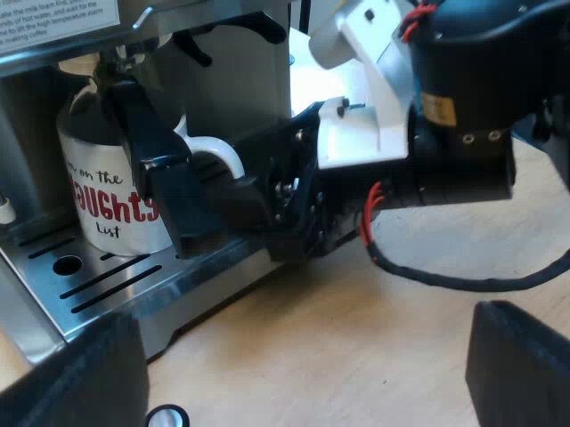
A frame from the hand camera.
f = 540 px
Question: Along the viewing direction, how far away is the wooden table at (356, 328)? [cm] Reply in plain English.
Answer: The camera is separated from the wooden table at (356, 328) by 42.7 cm.

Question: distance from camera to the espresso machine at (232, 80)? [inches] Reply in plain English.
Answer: Relative to the camera, the espresso machine at (232, 80) sits at a depth of 18.5 in.

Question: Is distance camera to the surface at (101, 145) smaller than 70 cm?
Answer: yes

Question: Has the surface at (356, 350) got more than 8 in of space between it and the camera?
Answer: yes

